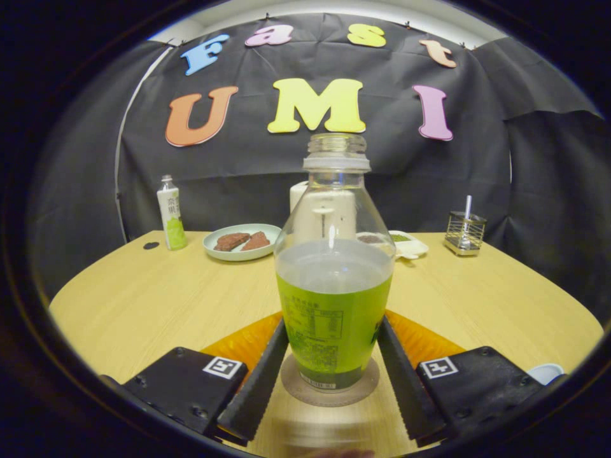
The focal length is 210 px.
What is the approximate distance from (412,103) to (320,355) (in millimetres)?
840

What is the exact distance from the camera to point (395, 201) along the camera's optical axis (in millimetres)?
630

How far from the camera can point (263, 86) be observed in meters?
0.545

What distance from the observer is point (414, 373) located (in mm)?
56

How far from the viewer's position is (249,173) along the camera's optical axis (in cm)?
61.1

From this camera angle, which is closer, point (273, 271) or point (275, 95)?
point (273, 271)

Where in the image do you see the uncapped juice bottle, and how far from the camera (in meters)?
(334, 280), 0.078 meters

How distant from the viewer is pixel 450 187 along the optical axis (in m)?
0.602

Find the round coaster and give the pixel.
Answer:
[331,396]

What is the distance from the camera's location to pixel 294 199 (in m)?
0.351

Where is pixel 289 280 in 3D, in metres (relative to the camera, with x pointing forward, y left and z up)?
(0.087, 0.007, -0.026)

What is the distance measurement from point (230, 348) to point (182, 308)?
19.1 cm

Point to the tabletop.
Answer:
(133, 305)

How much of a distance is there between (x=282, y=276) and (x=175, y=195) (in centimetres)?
46.1

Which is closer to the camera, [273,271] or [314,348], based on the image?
[314,348]

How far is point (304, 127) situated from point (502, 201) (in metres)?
0.899

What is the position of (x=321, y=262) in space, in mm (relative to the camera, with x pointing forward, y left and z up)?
(82, -6, -15)

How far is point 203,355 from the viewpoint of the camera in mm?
69

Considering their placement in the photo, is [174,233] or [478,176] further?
[478,176]

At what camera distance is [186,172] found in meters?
0.596
